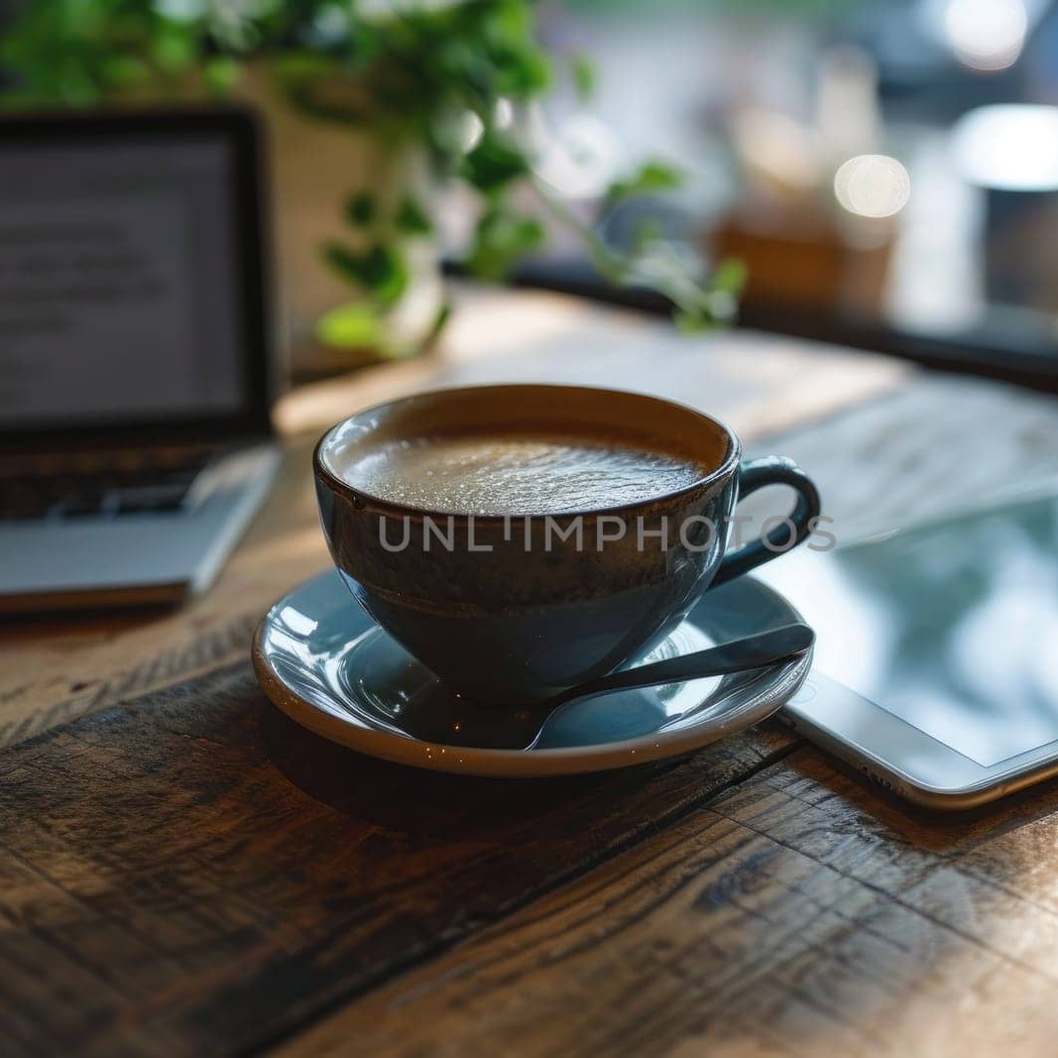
> The white saucer seen at (580, 738) or the spot at pixel (149, 351), which one's closer?
That would be the white saucer seen at (580, 738).
> Tell me how far into the scene the coffee crema seen at (519, 471) sits, measured from the camera.
It's about 50.6 centimetres away.
> For this image, determine the depth of the ceramic coffee cup seen at (556, 557).
The ceramic coffee cup seen at (556, 557) sits about 44.6 centimetres away.
> Depth estimate for the spot at pixel (186, 426), please.
It's about 72.3 centimetres away.
> Which of the two, the tablet screen seen at (1047, 616) or the spoon handle seen at (704, 663), is further from the camera?
The tablet screen.
